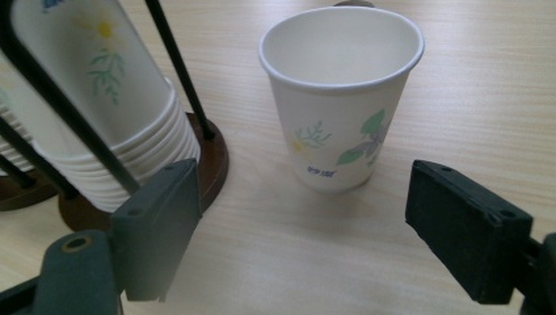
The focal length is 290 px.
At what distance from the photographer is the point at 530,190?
151 millimetres

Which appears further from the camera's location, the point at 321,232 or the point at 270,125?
the point at 270,125

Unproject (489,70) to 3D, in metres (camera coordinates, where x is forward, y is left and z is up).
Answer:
(0.227, -0.171, 0.071)

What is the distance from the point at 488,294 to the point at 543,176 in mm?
133

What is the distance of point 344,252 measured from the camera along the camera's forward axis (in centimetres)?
13.9

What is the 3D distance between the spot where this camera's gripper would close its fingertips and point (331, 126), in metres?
0.026

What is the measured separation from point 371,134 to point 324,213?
2.09 inches

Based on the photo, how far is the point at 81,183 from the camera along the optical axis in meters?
0.141

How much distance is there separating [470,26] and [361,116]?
252mm

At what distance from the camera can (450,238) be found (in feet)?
0.254

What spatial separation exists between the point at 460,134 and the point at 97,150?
20.4 centimetres

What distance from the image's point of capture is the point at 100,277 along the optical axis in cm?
4.9

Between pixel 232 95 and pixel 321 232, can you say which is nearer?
pixel 321 232

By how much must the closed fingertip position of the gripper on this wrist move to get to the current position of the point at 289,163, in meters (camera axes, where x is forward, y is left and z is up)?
(0.071, 0.001, 0.005)

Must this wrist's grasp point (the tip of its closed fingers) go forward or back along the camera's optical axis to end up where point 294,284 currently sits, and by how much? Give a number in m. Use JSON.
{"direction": "forward", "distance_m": 0.020}

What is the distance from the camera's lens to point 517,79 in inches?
8.48

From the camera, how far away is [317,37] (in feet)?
0.493

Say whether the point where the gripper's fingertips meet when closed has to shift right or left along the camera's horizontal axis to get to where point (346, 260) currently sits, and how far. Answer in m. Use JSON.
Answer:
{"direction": "right", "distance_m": 0.025}

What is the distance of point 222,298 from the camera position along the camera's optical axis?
0.132 m

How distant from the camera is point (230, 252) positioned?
147mm

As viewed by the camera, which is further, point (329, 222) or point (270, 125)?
point (270, 125)

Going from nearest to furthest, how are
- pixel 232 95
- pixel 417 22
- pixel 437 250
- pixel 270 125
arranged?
1. pixel 437 250
2. pixel 270 125
3. pixel 232 95
4. pixel 417 22

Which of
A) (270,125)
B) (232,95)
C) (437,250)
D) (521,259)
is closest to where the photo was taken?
(521,259)

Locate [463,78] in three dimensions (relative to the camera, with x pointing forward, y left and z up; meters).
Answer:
(0.223, -0.148, 0.063)

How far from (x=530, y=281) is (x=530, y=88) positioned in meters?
0.211

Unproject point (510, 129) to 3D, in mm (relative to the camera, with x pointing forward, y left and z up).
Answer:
(183, -152, 19)

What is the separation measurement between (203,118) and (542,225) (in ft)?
0.621
